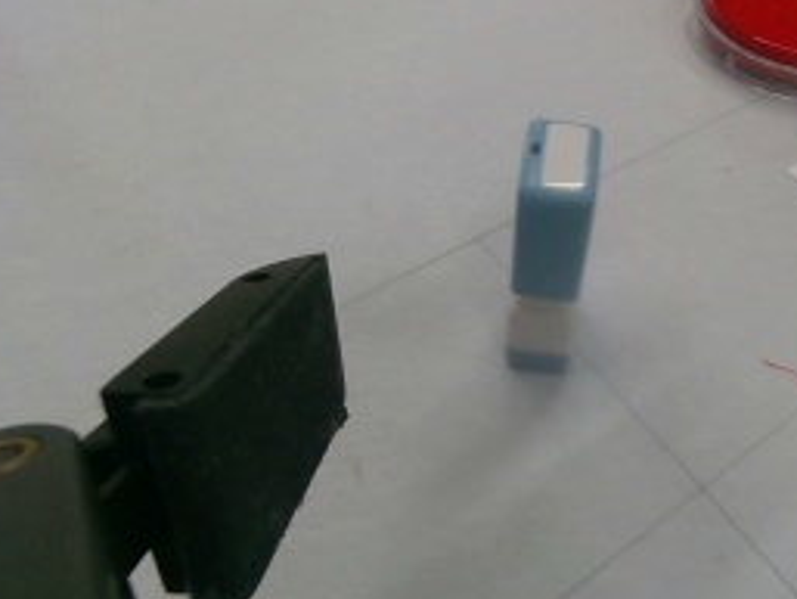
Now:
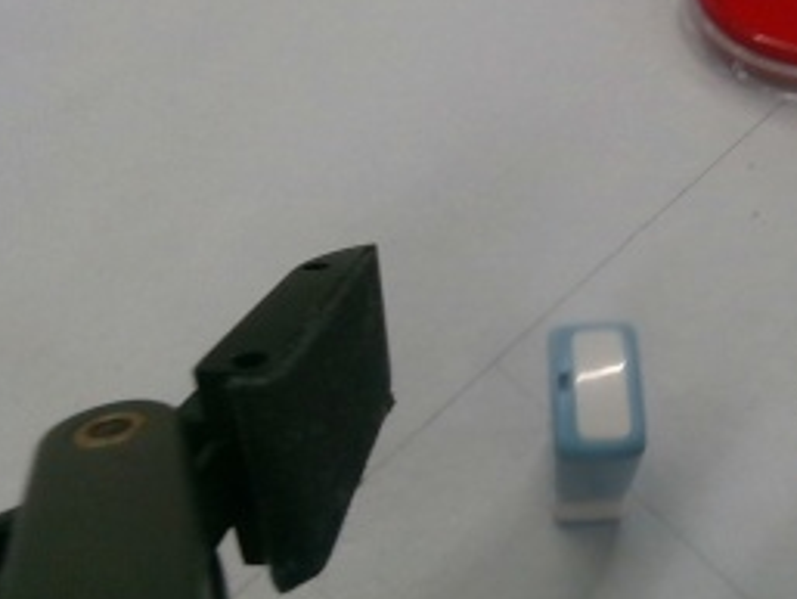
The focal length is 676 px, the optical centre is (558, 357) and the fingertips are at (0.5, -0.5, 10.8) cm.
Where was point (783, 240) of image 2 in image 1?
[747, 191]
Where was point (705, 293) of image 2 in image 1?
[673, 217]
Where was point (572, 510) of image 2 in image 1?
[523, 346]
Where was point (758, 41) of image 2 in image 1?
[754, 41]
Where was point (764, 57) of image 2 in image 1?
[756, 54]
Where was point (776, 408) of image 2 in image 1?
[723, 313]
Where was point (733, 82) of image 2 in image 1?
[725, 74]
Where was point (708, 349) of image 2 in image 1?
[668, 258]
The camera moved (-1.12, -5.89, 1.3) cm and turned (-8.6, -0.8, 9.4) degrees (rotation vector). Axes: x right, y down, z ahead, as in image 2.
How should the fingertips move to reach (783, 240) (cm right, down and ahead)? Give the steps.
In image 1: (747, 191)
Lens distortion: small
Without the rotation = (747, 191) rotated by (8.6, 0.8, -9.4) degrees = (728, 46)
Parallax in y = 46 - 240 = -194 px
Pixels from centre = 46 - 357 = -311 px
Depth = (focal length * move down - pixels from centre * move ahead) / parallax = (676 * (-5.89) - (-311) * 1.3) / (-194) = (-3981.64 - (-404.3)) / (-194) = -3577.34 / (-194) = 18.4 cm
Right of the camera = (x - centre x) * depth / focal length = (783 - 558) * 18.4 / 676 = 6.1 cm
Down from the camera = (y - centre y) * depth / focal length = (240 - 357) * 18.4 / 676 = -3.2 cm
From the fingertips = (right, down, depth) - fingertips = (6.1, -3.2, 18.4) - (0.5, -0.5, 10.8) = (5.6, -2.7, 7.6) cm
Is that point where the fingertips would close? no
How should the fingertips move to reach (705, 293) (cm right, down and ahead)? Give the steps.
In image 1: (673, 217)
Lens distortion: small
Without the rotation = (673, 217) rotated by (8.6, 0.8, -9.4) degrees = (654, 88)
Parallax in y = 88 - 293 = -205 px
Pixels from centre = 88 - 357 = -269 px
Depth = (focal length * move down - pixels from centre * move ahead) / parallax = (676 * (-5.89) - (-269) * 1.3) / (-205) = (-3981.64 - (-349.7)) / (-205) = -3631.94 / (-205) = 17.7 cm
Right of the camera = (x - centre x) * depth / focal length = (705 - 558) * 17.7 / 676 = 3.8 cm
Down from the camera = (y - centre y) * depth / focal length = (293 - 357) * 17.7 / 676 = -1.7 cm
From the fingertips = (right, down, depth) - fingertips = (3.8, -1.7, 17.7) - (0.5, -0.5, 10.8) = (3.3, -1.2, 6.9) cm
Is that point where the fingertips would close? no
